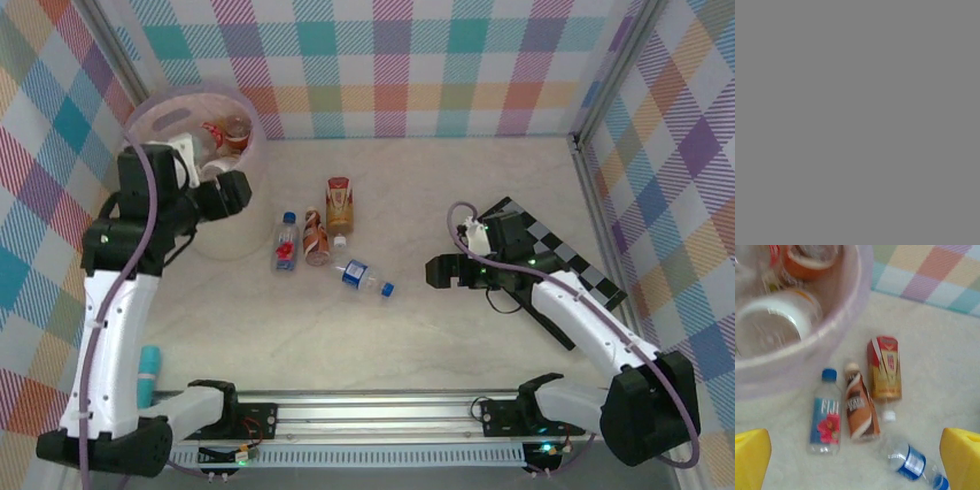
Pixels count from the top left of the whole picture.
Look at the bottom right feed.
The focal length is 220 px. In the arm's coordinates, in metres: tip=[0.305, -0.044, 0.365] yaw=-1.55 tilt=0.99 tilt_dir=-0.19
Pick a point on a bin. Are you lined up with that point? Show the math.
Bin: at (791, 370)
Where the gripper would land if lowered vertically: (792, 468)
Offset right in the picture: about -0.030 m
Offset up in the picture: about 0.066 m
Picture right, in the arm's axes = (cos(yaw), sin(yaw)) = (cos(-1.55), sin(-1.55)) = (0.021, -1.000)
Picture up, in the arm's axes = (-sin(yaw), cos(yaw)) = (1.000, 0.021)
Move = offset right * picture right + offset up * picture up = -0.030 * (0.021, -1.000) + 0.066 * (1.000, 0.021) = (0.065, 0.031) m
Target = tip + move = (0.305, -0.044) + (0.065, 0.031) = (0.370, -0.013) m
Distance to move = sqrt(0.065^2 + 0.031^2) = 0.072 m
Lined up (within 0.02 m)? 0.072 >= 0.02, so no
